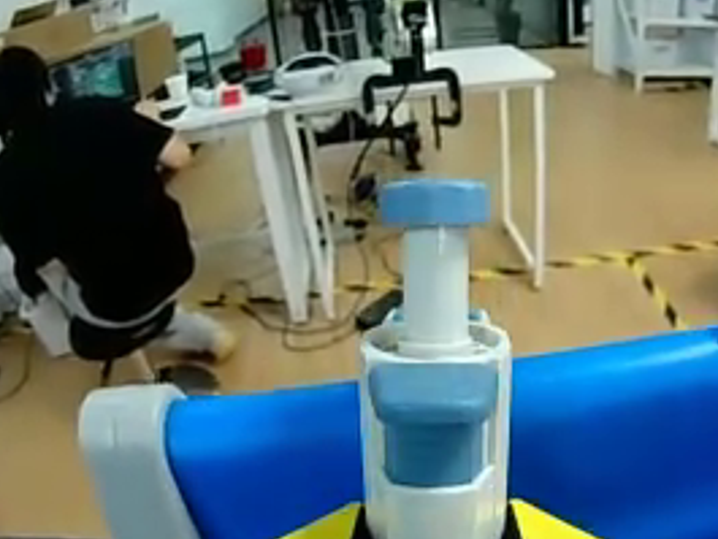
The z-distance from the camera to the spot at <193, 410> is 12cm.
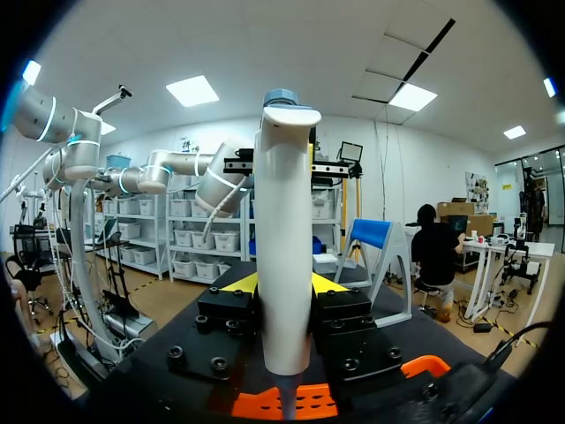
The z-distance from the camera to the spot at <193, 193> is 275cm.
